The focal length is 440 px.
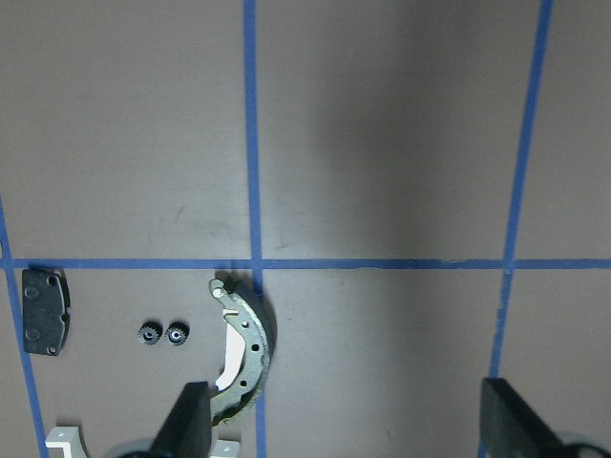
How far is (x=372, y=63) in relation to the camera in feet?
1.24

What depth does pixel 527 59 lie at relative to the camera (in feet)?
1.23

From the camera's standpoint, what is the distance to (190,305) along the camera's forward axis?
0.44m

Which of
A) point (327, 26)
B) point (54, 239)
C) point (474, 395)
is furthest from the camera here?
point (474, 395)

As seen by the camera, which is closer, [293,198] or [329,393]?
[293,198]

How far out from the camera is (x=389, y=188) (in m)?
0.41

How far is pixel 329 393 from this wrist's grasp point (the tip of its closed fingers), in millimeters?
327

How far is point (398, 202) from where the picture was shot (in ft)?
1.35

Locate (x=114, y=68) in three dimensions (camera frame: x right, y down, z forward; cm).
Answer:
(-16.7, -14.0, 38.1)

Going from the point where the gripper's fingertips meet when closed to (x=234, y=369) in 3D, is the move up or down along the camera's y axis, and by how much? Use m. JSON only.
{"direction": "down", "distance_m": 0.082}

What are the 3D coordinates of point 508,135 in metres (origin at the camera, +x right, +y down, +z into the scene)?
(0.178, -0.085, 0.393)

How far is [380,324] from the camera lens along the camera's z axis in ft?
1.46

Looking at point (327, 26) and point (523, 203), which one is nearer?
point (327, 26)

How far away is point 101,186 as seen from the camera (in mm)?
409

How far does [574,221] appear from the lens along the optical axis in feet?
1.36

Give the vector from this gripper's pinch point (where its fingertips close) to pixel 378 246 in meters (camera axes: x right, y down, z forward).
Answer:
(0.055, -0.042, 0.262)

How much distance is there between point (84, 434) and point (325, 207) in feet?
1.20

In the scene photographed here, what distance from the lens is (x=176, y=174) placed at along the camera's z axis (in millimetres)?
405

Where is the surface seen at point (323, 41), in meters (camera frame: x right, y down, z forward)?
(0.013, -0.160, 0.373)

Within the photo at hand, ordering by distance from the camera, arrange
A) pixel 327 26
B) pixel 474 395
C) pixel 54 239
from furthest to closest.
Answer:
1. pixel 474 395
2. pixel 54 239
3. pixel 327 26

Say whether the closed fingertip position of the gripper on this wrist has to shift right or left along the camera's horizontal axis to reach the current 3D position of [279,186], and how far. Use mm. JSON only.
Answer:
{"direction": "left", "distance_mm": 39}

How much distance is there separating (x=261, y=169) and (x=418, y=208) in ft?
0.49

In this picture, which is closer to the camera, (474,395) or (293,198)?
(293,198)

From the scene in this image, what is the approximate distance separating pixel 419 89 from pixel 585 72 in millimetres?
142

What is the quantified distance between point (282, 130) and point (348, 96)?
65mm

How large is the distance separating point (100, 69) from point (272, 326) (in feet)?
0.93

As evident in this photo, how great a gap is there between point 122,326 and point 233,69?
27.5 cm
